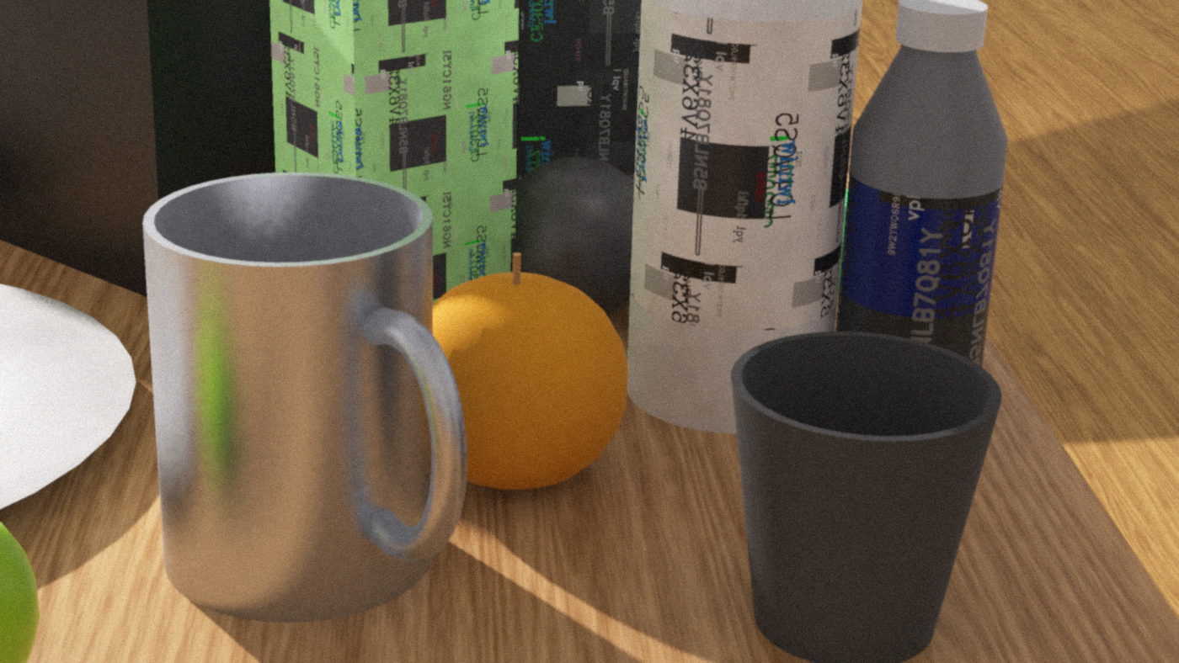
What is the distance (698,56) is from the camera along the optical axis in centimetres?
64.9

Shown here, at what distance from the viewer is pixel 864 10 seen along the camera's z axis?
4.646 metres

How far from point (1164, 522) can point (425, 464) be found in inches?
71.88

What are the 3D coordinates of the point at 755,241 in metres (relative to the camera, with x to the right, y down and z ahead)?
(0.057, -0.031, 0.669)

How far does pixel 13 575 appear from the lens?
50.2 cm

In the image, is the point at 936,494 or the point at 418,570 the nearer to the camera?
the point at 936,494

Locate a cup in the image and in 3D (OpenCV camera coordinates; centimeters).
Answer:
(856,498), at (7.2, 4.5, 52.5)

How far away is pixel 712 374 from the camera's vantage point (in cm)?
68.9

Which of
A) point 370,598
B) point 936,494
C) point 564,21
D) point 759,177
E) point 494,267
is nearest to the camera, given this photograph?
point 936,494

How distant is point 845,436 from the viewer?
20.34 inches

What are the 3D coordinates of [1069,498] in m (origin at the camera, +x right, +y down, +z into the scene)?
(0.162, 0.057, 0.657)

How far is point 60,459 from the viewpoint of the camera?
0.632m

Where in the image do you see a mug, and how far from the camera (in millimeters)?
(299,395), 542 millimeters

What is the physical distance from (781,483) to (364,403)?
120mm

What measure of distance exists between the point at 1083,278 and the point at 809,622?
255.0 cm

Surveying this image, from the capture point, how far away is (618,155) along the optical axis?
2.753 feet

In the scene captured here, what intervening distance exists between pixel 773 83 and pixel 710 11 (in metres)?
0.032

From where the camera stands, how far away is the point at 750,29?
64.1 centimetres

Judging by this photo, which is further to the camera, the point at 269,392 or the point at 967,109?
the point at 967,109
